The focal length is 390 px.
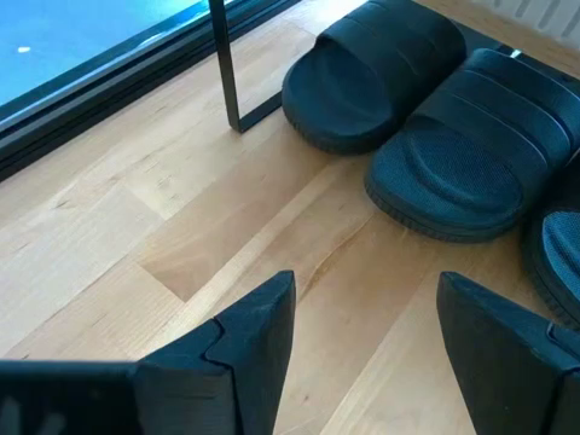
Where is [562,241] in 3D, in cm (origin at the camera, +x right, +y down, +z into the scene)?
(15.8, 1.4, 21.2)

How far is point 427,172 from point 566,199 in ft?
0.265

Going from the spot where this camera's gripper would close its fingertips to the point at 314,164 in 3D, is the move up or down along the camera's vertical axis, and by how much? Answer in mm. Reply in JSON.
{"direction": "up", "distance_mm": 56}

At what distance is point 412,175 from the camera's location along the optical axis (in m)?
0.237

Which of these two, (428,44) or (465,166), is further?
(428,44)

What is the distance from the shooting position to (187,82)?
1.009 ft

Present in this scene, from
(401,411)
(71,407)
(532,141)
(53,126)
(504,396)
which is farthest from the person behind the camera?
(53,126)

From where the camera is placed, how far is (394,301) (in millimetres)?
215

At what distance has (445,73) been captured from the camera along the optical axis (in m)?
0.281

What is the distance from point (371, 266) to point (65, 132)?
217 mm

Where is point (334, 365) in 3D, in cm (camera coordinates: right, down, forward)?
(2.3, 7.5, 19.6)

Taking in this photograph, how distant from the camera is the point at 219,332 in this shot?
0.231 feet

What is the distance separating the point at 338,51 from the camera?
0.296 metres

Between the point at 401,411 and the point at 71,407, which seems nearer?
the point at 71,407

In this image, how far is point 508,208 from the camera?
0.224 m

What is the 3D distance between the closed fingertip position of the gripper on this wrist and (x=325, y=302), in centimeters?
10.9

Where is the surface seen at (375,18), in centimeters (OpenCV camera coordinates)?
(6.3, -14.6, 28.3)

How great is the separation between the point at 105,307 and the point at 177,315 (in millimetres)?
37

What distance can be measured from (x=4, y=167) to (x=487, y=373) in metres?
0.285

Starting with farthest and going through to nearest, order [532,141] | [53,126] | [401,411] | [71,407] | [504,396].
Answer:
[53,126] > [532,141] > [401,411] > [504,396] > [71,407]

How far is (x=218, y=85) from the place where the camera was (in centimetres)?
30.8

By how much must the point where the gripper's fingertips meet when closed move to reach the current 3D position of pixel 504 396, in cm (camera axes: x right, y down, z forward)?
(2.1, 1.4, -3.8)

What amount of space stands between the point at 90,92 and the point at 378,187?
0.204m

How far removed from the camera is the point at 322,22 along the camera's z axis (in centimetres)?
36.4

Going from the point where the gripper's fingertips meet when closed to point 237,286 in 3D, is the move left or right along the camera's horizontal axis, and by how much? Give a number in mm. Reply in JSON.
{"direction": "left", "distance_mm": 48}

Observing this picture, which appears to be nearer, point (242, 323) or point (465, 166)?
point (242, 323)

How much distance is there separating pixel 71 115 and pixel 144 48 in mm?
74
